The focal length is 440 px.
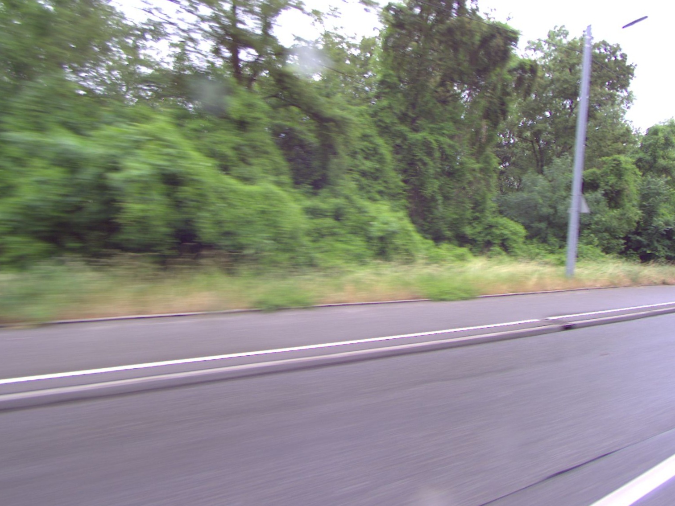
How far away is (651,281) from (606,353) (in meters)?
15.0

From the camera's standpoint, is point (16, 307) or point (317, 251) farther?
point (317, 251)

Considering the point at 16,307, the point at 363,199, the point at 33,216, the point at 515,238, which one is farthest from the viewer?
the point at 515,238

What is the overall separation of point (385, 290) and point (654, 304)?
25.2 ft

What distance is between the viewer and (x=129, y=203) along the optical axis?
7560 millimetres

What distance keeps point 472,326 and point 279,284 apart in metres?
3.86

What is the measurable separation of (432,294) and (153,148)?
6857 mm

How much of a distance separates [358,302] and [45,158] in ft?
21.7

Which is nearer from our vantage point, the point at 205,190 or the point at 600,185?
the point at 205,190

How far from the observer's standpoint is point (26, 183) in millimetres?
8902

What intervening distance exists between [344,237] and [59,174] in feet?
23.7

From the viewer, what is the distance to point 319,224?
13075 millimetres

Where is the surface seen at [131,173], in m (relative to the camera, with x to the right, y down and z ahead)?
(-3.67, -1.36, 7.85)

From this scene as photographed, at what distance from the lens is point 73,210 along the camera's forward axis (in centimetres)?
904

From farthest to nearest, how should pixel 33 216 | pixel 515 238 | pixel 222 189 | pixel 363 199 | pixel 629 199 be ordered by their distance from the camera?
pixel 629 199
pixel 515 238
pixel 363 199
pixel 222 189
pixel 33 216

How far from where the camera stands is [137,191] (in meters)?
7.98

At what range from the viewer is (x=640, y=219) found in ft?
88.8

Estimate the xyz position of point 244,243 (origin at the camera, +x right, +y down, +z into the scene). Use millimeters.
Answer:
(-2154, -209, 10200)

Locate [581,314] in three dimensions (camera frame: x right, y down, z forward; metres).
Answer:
(5.32, 1.29, 9.55)

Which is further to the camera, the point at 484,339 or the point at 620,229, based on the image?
the point at 620,229

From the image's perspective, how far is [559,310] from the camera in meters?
9.67

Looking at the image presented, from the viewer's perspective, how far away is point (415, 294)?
10452 mm

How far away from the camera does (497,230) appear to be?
2252 centimetres
